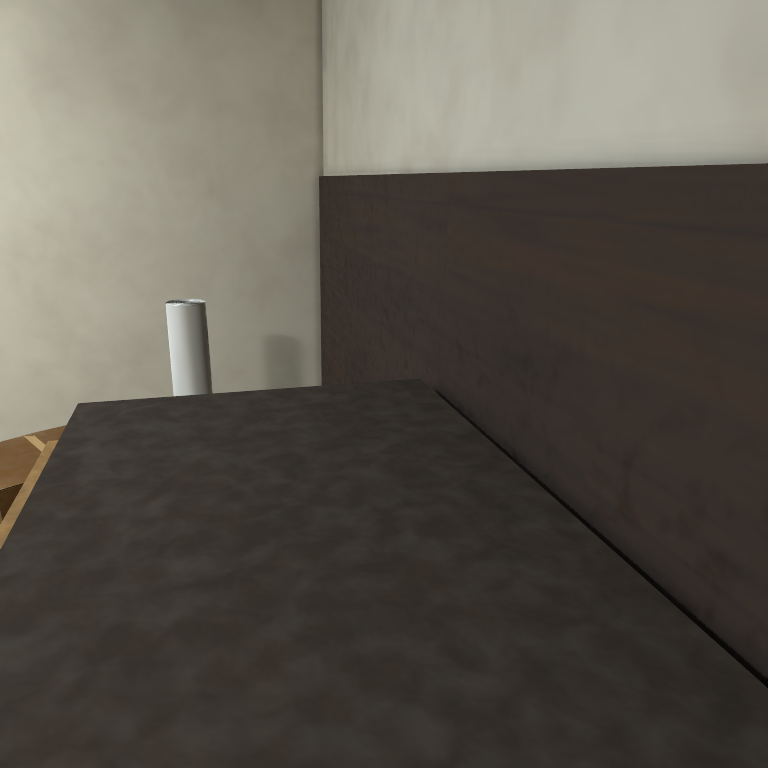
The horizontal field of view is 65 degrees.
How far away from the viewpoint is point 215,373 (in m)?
2.639

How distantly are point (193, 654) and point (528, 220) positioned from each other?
0.749m

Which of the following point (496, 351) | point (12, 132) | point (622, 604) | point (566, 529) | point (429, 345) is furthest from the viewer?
point (12, 132)

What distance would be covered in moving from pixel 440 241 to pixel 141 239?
1576 mm

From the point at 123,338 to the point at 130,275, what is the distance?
265 millimetres

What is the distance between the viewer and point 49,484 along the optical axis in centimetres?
85.9

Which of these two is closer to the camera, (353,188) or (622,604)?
(622,604)

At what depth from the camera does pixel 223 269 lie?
8.241 feet

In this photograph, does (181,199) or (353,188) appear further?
(181,199)

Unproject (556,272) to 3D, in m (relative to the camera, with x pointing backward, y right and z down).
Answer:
(-0.869, 0.251, -0.162)

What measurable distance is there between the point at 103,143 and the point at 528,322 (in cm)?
199.5

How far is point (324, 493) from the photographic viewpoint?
2.792 feet

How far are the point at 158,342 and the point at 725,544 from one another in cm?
234.4

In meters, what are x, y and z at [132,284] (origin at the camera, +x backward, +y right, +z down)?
(-2.429, -1.023, -0.405)

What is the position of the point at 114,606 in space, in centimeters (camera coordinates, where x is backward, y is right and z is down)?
(-61.7, -27.9, 23.0)

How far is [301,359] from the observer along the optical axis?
2.731 meters

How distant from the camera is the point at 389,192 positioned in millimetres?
1598

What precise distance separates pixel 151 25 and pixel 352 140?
902 millimetres

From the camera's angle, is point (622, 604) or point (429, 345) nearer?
point (622, 604)

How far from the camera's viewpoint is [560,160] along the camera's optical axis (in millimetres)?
873

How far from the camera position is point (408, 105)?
146.8cm

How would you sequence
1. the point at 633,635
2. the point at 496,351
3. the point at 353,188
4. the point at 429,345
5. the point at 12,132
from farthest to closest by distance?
the point at 12,132 → the point at 353,188 → the point at 429,345 → the point at 496,351 → the point at 633,635

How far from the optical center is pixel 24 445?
176.6cm
